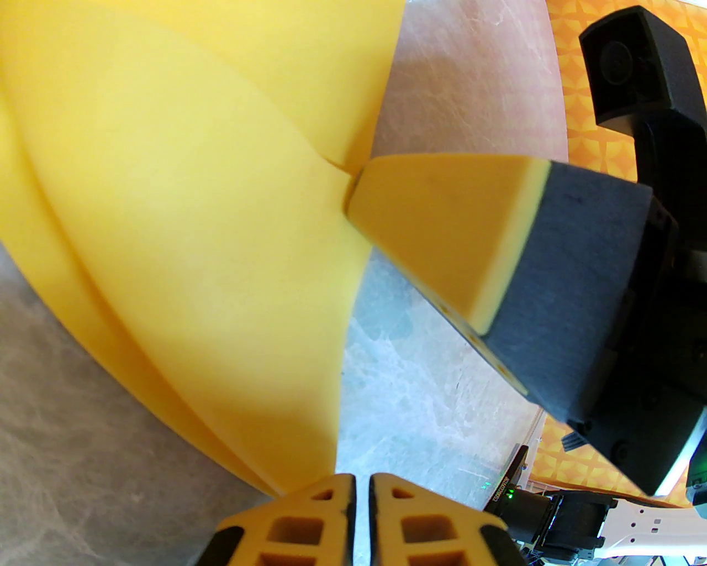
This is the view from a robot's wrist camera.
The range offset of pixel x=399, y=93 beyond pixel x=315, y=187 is 2.1 centimetres.
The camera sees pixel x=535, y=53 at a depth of 25.6 centimetres.
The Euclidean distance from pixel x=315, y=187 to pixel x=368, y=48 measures 4.6 centimetres.
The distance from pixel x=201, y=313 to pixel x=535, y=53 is 36.3 centimetres.
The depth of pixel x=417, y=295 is 12.7 centimetres.
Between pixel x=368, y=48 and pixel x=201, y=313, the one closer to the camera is pixel x=201, y=313.
